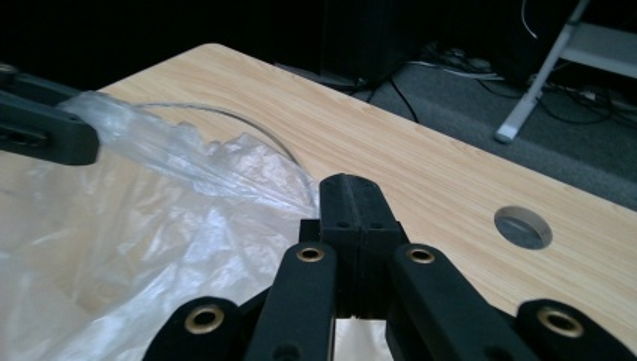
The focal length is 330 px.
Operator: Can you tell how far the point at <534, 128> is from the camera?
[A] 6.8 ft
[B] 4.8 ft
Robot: [B] 4.8 ft
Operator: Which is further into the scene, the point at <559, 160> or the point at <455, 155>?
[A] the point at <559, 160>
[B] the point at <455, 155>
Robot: [A] the point at <559, 160>
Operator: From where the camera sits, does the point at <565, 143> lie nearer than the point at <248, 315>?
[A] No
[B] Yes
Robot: [A] No
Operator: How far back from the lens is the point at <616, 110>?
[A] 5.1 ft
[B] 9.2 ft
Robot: [A] 5.1 ft
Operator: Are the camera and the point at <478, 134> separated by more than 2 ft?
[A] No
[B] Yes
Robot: [B] Yes
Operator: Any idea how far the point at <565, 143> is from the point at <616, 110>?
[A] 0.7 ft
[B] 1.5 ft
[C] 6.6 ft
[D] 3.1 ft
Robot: [B] 1.5 ft
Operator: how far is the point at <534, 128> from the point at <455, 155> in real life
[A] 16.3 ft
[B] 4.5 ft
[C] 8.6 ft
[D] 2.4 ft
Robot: [B] 4.5 ft
